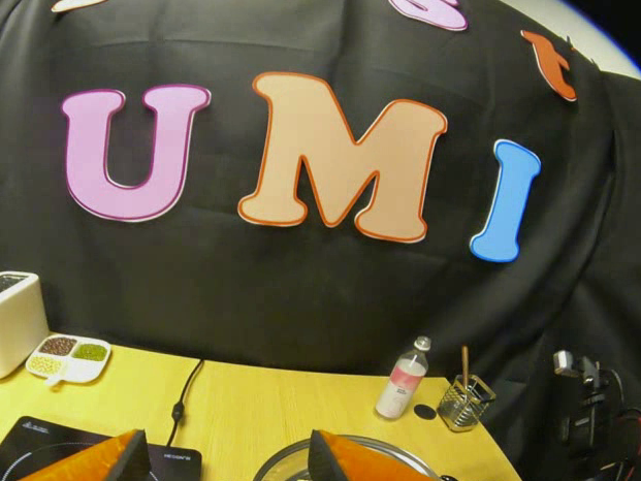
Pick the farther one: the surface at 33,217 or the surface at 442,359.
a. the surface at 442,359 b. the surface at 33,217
a. the surface at 442,359
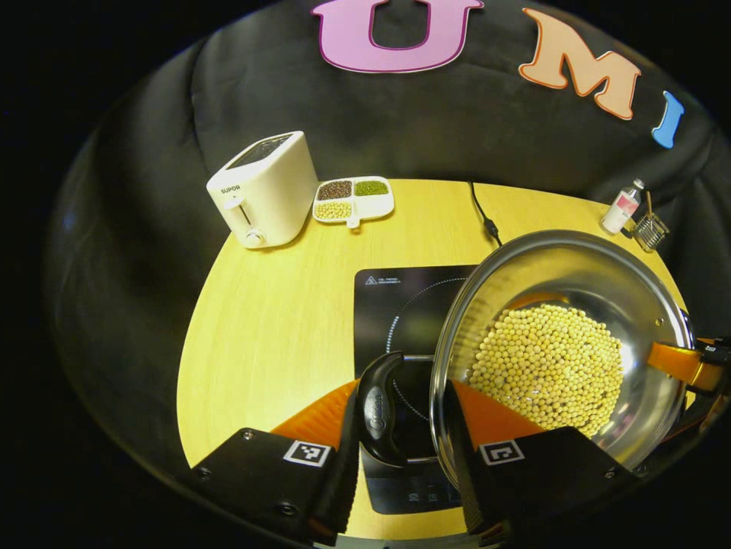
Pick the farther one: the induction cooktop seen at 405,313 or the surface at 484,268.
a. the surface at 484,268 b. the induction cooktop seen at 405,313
b. the induction cooktop seen at 405,313
